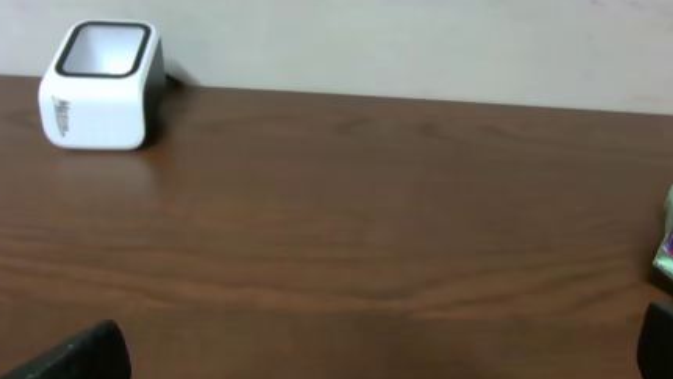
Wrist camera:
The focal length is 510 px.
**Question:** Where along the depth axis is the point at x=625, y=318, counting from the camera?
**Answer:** approx. 0.324 meters

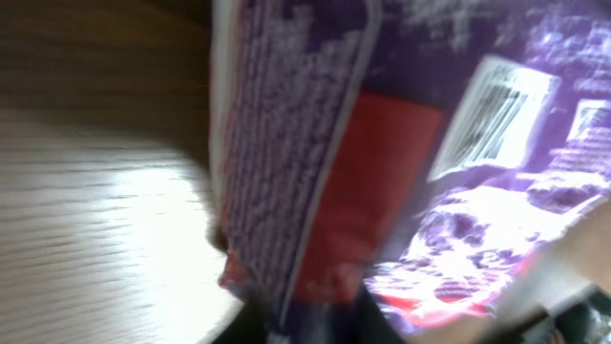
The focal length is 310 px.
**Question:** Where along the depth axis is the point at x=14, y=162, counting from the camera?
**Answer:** approx. 0.076 meters

